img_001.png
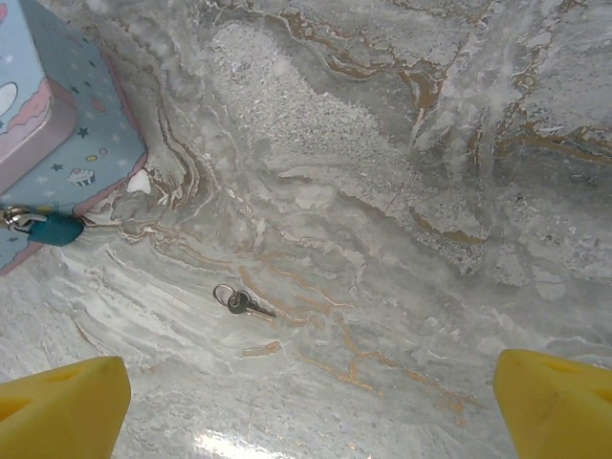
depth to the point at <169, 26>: 282 mm.
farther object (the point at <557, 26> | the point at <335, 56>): The point at <335, 56>.
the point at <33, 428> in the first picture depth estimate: 64 mm.
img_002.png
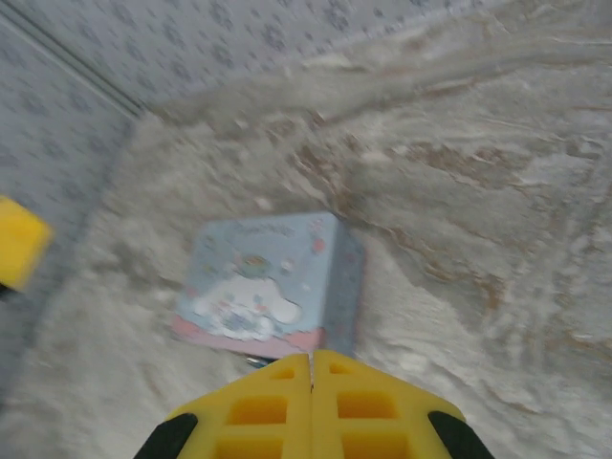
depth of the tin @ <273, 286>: 330 mm.
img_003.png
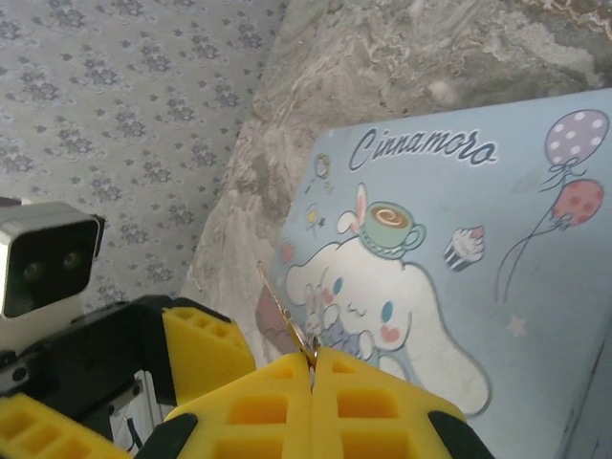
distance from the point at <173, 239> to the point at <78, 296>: 502 mm.
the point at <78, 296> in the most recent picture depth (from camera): 173 mm.
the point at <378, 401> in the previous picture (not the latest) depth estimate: 71 mm.
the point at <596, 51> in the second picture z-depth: 347 mm.
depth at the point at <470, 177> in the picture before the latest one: 359 mm.
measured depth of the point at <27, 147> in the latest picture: 541 mm.
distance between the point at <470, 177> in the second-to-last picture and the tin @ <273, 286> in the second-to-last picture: 215 mm.
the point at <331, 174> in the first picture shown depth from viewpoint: 216 mm.
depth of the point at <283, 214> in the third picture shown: 408 mm.
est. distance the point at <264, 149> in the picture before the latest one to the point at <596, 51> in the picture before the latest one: 388 mm.
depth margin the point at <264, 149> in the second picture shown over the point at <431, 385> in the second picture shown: 238 mm.
